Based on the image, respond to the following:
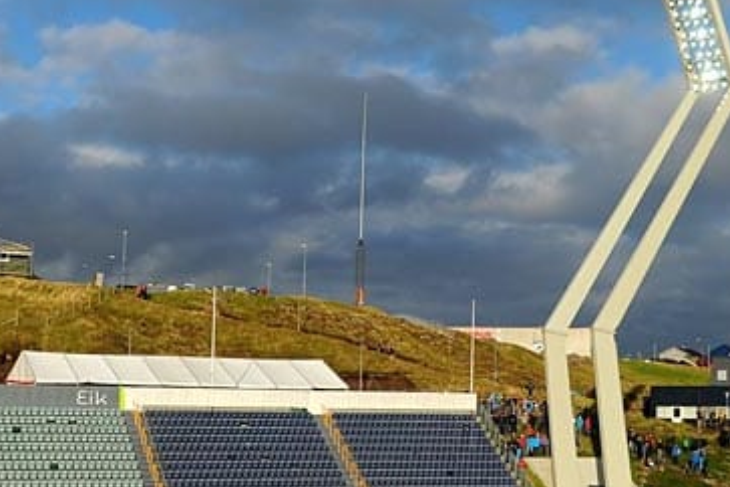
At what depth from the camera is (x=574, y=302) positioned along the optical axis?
74.9 metres

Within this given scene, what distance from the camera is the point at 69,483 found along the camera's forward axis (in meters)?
71.6

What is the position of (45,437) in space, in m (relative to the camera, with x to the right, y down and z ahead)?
(-18.64, 11.38, 76.03)

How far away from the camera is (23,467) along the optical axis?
237 feet

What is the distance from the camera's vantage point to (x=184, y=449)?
77530 mm

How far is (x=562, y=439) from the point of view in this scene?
255ft

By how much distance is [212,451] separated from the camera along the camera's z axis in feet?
256

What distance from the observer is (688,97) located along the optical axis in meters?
74.5

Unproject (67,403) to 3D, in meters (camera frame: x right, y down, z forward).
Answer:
(-18.23, 9.86, 79.87)

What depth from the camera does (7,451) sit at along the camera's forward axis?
7348cm

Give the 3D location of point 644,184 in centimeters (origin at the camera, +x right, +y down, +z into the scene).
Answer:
(1627, -344, 7387)

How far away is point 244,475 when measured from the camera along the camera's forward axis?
249ft
